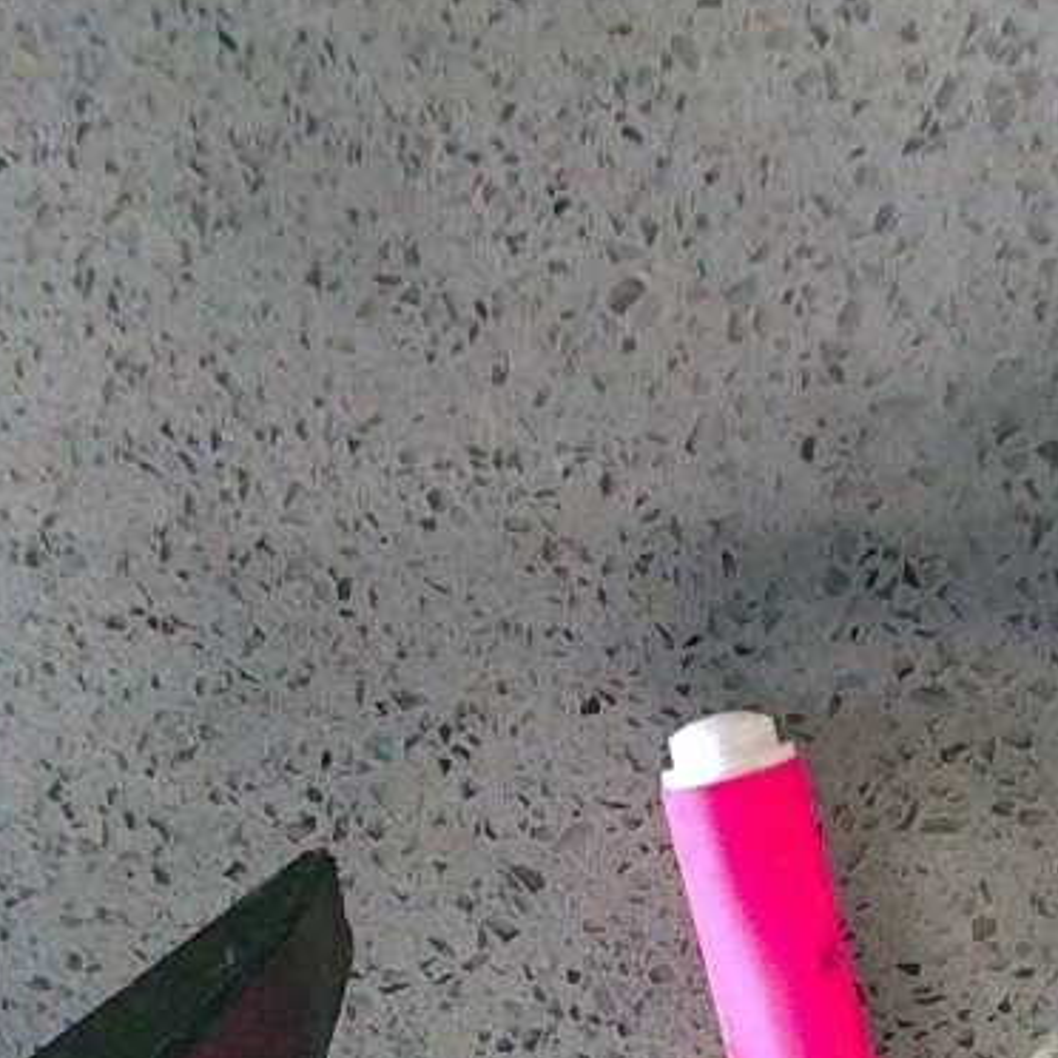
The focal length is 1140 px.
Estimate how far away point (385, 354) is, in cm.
13.9
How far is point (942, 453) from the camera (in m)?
0.125
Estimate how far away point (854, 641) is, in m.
0.127
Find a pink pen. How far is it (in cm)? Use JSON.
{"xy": [738, 792], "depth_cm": 11.7}
